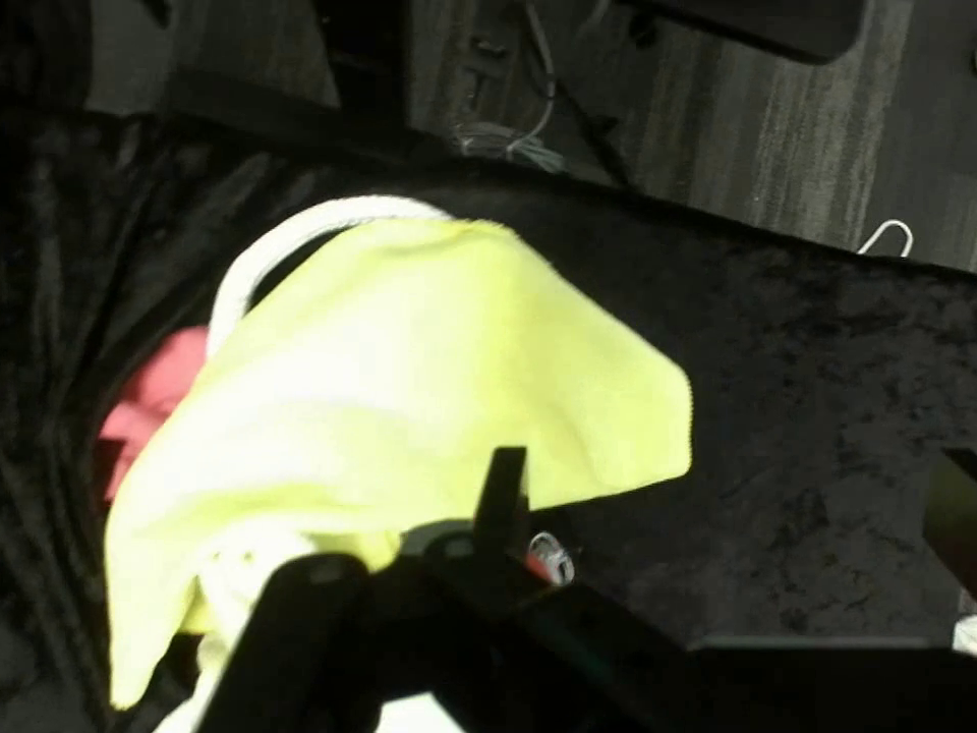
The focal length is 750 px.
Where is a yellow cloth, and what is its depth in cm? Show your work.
Pixel: (421, 354)
Opposite edges: (108, 523), (607, 313)
Size in pixels = √((607 − 108)² + (523 − 313)²) = 541 px
True size ≈ 23.7 cm
Depth = focal length × true size / size in pixels = 750 × 23.7 / 541 = 32.9 cm
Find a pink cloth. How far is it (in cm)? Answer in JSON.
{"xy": [155, 390], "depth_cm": 36.6}
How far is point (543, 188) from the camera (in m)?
0.410
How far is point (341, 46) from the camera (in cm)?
113.8
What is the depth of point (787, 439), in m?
0.451
